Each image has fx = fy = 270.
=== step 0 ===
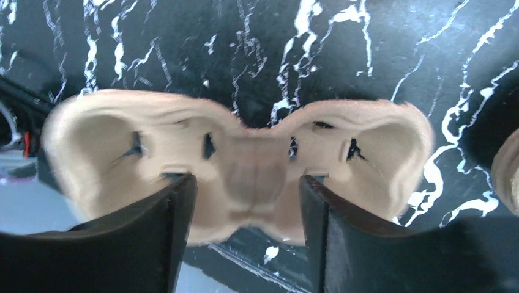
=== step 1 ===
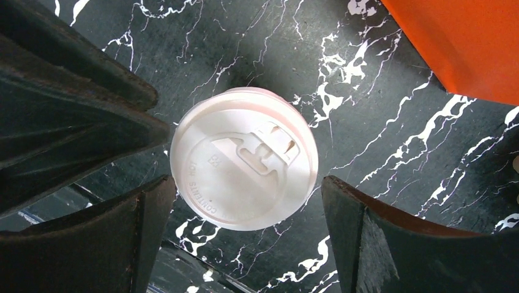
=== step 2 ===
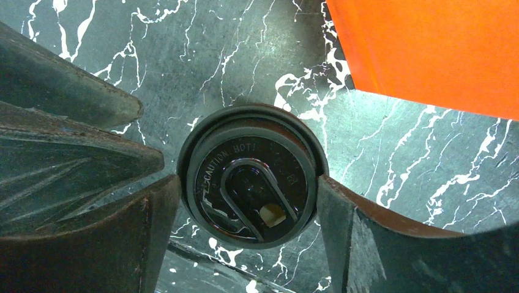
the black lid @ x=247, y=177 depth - 5 inches
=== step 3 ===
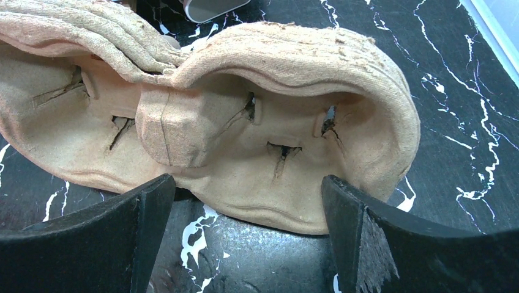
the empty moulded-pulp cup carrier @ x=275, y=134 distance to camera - 6 inches
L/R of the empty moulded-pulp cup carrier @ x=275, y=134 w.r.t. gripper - right
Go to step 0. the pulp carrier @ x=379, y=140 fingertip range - 3 inches
